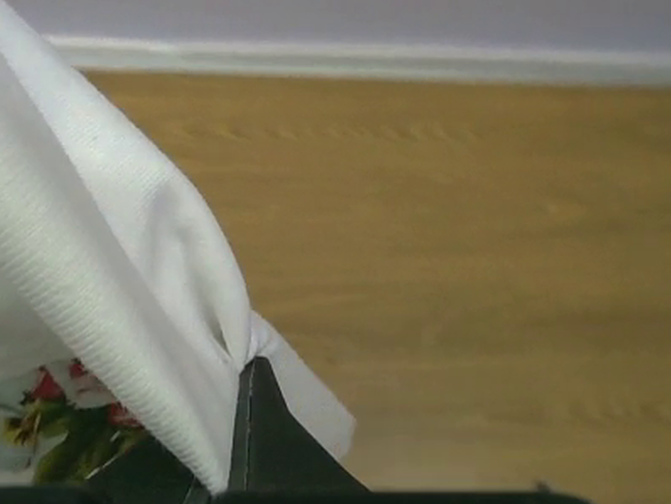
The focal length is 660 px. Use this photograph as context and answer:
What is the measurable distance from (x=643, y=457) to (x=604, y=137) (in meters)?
0.271

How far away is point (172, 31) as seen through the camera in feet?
1.901

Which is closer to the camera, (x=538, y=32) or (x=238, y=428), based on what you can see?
(x=238, y=428)

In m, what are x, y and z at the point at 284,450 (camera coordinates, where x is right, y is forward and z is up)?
(-0.007, 0.090, -0.027)

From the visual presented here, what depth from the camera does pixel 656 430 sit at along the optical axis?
0.468m

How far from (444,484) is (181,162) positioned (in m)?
0.308

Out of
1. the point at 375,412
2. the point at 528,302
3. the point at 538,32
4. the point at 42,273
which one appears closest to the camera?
the point at 42,273

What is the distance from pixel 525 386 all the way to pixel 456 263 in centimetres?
10.2

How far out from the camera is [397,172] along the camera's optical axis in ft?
1.787

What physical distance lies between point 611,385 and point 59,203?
46.7 cm

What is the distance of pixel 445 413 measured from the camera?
1.484ft

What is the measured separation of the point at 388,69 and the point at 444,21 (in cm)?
6.2

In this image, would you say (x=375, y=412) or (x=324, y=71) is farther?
(x=324, y=71)

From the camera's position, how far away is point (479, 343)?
48.2 cm

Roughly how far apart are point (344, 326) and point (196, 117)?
0.713 feet

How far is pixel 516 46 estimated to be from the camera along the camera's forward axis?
62.6 cm

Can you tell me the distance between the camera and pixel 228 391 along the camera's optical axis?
0.116 meters

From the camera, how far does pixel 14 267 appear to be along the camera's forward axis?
0.268 feet

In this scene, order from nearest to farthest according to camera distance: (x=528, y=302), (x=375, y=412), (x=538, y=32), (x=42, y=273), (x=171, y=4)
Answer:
(x=42, y=273)
(x=375, y=412)
(x=528, y=302)
(x=171, y=4)
(x=538, y=32)

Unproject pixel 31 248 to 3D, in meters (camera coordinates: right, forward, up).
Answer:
(-0.039, 0.081, 0.000)

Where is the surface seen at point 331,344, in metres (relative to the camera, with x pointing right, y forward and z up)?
(-0.004, 0.464, -0.065)

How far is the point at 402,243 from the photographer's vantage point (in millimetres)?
513

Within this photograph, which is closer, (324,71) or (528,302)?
(528,302)
